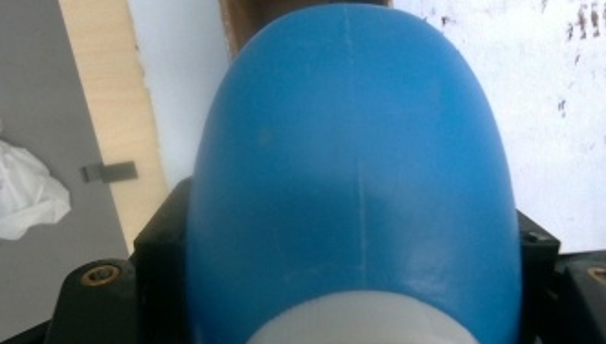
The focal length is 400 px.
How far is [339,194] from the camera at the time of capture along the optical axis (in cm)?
6.7

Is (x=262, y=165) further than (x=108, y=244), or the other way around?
(x=108, y=244)

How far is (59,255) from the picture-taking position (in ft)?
3.94

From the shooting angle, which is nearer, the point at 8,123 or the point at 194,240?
the point at 194,240

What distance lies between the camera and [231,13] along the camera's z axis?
0.25 meters

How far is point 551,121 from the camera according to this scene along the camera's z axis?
1.332 feet

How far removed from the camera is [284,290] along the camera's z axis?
0.211ft

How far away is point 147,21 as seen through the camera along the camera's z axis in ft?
1.31

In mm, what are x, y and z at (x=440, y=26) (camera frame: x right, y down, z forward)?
(131, -139, 388)

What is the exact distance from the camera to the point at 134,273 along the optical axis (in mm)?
72

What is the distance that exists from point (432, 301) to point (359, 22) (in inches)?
2.15

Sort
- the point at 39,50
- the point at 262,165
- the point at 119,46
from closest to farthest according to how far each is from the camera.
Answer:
the point at 262,165 < the point at 119,46 < the point at 39,50

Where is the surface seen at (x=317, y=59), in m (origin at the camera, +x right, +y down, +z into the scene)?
(0.003, -0.021, 0.077)

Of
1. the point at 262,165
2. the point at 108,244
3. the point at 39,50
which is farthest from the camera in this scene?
the point at 108,244

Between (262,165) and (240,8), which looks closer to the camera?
(262,165)

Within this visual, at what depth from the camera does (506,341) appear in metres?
0.07

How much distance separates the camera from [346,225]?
65mm

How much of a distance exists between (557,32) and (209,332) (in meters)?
0.44

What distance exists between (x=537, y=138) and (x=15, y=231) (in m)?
1.36

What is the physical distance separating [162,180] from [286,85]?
0.41 m

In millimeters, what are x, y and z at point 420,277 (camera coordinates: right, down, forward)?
(19, 17, 64)

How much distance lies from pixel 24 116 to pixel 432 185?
1.32 metres
